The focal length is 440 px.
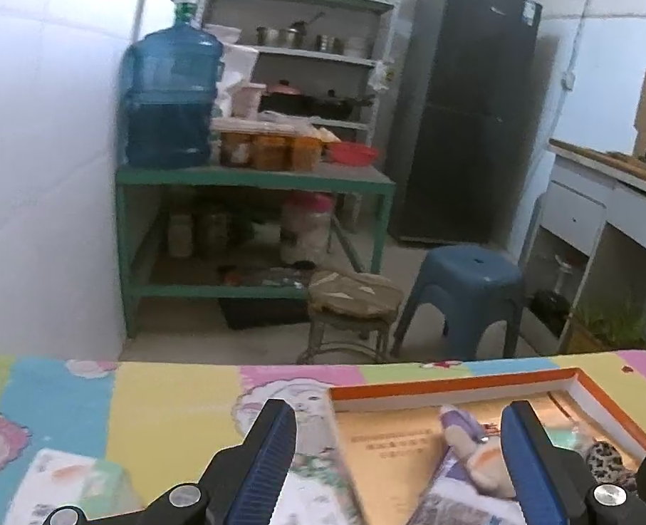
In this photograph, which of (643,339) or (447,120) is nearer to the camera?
(643,339)

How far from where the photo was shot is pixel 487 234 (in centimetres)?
250.0

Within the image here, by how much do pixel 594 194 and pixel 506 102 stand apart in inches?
45.75

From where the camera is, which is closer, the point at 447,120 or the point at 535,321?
the point at 535,321

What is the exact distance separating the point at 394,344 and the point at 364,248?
0.966 m

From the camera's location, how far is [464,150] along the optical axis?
7.328 ft

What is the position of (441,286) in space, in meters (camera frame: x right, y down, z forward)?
(0.333, 0.067, 1.202)

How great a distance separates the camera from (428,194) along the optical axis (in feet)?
7.592

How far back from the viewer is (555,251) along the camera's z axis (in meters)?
1.480

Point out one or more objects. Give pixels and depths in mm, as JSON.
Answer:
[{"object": "counter", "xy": [175, 391], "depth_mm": 397}, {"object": "orange-rimmed tray", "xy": [459, 387], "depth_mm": 406}, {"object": "crinkled snack packet", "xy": [466, 519], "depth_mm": 252}, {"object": "small plush toy", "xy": [473, 451], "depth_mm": 299}]

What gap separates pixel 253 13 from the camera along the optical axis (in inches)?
86.08

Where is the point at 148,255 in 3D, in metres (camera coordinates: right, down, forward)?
(-0.693, -0.036, 1.643)

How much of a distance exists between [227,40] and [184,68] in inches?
42.29

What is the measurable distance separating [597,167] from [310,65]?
1678mm

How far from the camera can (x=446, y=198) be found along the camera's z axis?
2343mm

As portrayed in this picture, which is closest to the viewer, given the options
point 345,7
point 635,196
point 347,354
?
point 635,196

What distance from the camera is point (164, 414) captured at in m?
0.365

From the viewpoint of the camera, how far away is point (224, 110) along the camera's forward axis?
1.529 meters
